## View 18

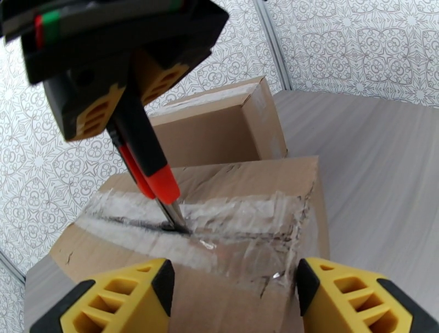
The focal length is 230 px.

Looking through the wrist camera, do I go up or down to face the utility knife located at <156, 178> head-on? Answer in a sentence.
Move the hand up.
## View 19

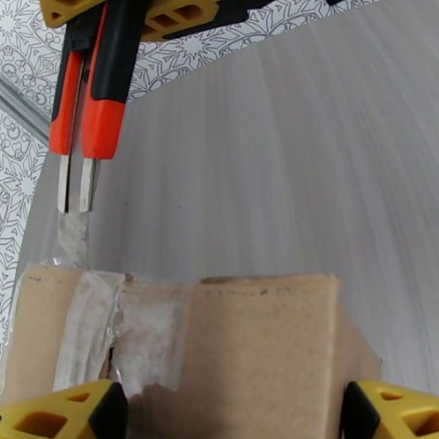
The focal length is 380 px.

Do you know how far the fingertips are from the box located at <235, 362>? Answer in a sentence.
That's about 1.5cm.
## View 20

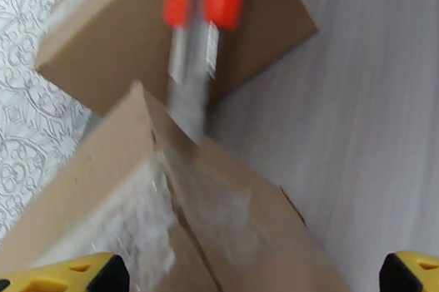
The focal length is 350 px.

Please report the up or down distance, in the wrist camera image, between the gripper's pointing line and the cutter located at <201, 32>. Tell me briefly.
Should be 5.1cm up.
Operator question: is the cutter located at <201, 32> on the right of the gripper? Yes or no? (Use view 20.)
No
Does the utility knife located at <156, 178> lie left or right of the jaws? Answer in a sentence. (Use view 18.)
For the utility knife located at <156, 178>, it's left.
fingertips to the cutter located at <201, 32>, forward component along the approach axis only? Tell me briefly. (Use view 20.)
The cutter located at <201, 32>: 6.5cm.
